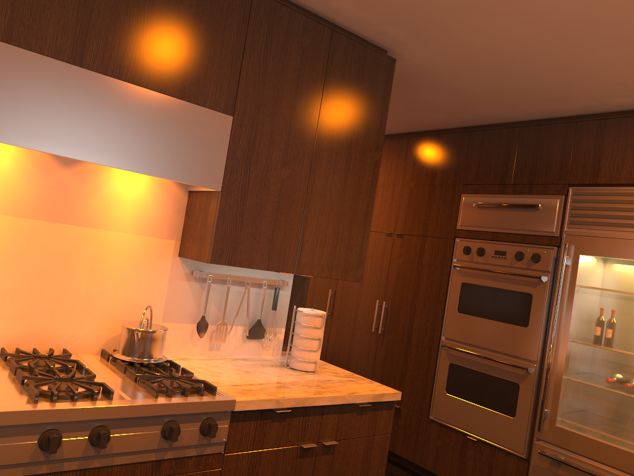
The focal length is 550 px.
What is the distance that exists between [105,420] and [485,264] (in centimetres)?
276

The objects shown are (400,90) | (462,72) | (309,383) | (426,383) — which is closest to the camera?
(309,383)

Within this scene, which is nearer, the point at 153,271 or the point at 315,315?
the point at 153,271

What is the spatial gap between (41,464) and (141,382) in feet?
1.42

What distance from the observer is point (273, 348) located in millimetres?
2891

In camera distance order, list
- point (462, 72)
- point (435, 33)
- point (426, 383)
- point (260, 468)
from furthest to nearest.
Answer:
1. point (426, 383)
2. point (462, 72)
3. point (435, 33)
4. point (260, 468)

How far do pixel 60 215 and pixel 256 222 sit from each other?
79 cm

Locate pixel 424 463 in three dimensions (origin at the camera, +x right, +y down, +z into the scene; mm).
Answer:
(763, 1603, 3900)

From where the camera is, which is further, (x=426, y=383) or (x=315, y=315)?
(x=426, y=383)

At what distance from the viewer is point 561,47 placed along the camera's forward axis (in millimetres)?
2519

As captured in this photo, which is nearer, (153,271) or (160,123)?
(160,123)

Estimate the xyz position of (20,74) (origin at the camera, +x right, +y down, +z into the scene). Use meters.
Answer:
(-0.97, -0.54, 1.80)

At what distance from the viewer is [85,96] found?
6.32ft

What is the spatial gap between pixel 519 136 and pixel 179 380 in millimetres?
2769

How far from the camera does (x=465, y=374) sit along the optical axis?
374 centimetres

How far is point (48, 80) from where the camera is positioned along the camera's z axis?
6.07ft

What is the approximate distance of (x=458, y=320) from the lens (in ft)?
12.6

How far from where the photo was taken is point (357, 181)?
2.76m

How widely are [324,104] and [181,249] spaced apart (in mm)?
949

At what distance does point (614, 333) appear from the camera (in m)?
3.05

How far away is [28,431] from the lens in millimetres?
1567

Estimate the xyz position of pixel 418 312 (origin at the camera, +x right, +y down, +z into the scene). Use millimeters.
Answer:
(762, 557, 4136)

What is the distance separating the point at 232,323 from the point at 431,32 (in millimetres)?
1676
